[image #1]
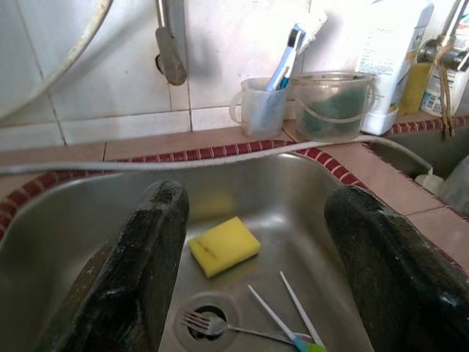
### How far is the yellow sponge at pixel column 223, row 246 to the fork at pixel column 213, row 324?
About 11.2 centimeters.

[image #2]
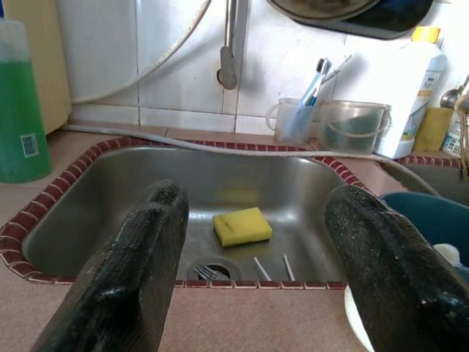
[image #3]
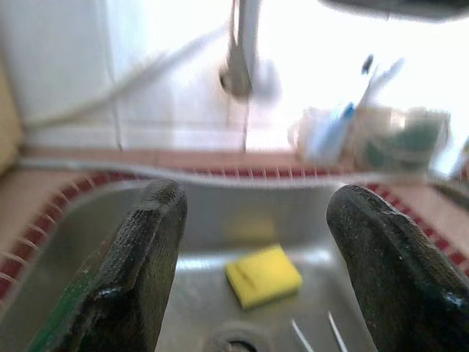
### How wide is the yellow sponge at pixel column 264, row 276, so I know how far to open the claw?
About 10.0 centimeters.

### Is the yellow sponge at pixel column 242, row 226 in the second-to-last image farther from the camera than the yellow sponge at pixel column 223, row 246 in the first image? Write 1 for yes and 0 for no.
1

